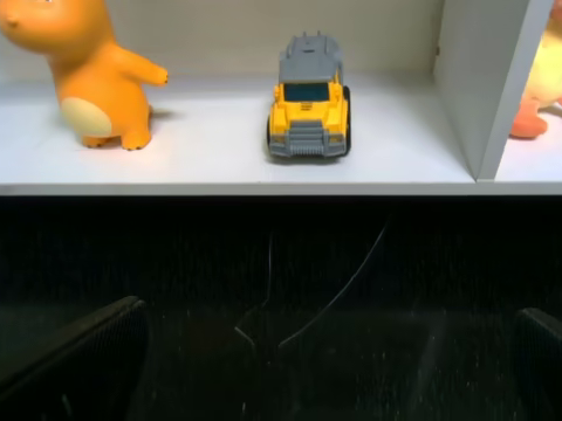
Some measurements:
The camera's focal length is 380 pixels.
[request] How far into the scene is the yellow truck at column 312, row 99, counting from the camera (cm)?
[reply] Somewhere near 27.0 centimetres.
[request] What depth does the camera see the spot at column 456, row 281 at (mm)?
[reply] 308 millimetres or so.
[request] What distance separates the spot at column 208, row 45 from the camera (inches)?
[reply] It's roughly 16.6 inches from the lens.
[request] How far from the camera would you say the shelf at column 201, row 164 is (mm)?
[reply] The depth is 311 millimetres.
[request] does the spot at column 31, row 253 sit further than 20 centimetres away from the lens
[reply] yes
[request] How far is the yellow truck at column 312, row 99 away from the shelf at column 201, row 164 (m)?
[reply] Roughly 0.104 metres in a straight line.
